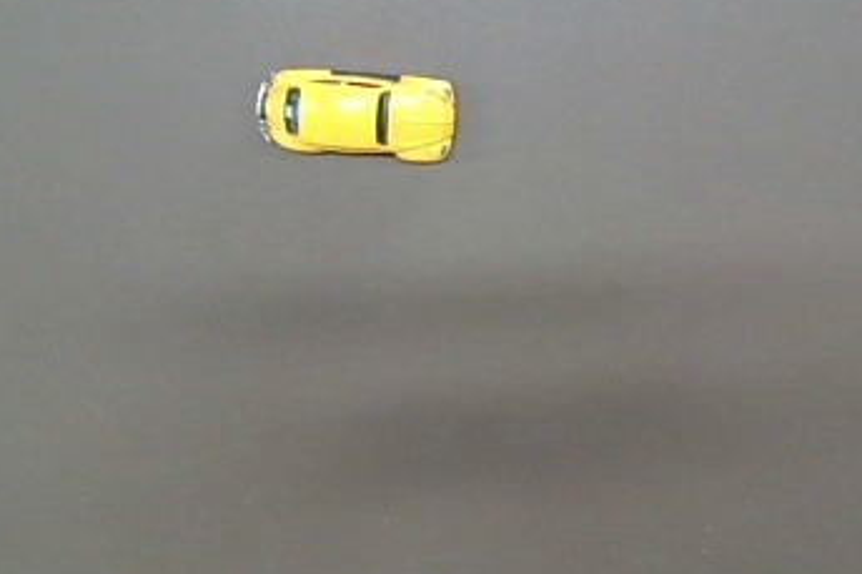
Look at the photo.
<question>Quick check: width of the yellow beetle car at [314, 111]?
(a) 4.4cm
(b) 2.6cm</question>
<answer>a</answer>
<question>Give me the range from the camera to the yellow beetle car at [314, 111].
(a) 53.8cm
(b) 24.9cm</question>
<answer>a</answer>
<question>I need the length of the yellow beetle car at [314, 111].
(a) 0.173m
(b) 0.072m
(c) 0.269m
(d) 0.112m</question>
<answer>d</answer>
